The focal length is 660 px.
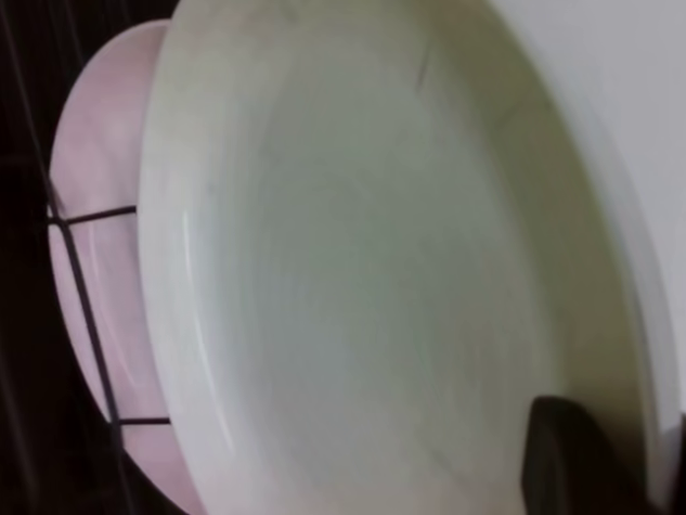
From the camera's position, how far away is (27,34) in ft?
0.964

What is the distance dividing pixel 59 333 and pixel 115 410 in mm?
43

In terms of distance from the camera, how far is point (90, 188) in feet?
0.930

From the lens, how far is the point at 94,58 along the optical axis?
0.257 metres

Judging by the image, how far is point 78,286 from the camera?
0.959 ft

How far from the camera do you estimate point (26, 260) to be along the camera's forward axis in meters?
0.288

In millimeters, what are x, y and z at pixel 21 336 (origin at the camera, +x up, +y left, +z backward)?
(-34, 139, -284)

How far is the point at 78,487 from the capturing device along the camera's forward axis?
0.963ft

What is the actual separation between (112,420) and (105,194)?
10.2 cm

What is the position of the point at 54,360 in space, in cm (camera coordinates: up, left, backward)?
(-4.6, 12.9, -29.3)

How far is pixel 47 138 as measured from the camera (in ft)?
0.972

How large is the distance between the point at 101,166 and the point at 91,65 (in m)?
0.042

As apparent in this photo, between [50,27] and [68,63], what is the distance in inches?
0.65

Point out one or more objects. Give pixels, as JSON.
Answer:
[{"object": "plate", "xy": [376, 269]}]

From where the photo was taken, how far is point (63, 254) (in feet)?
0.952
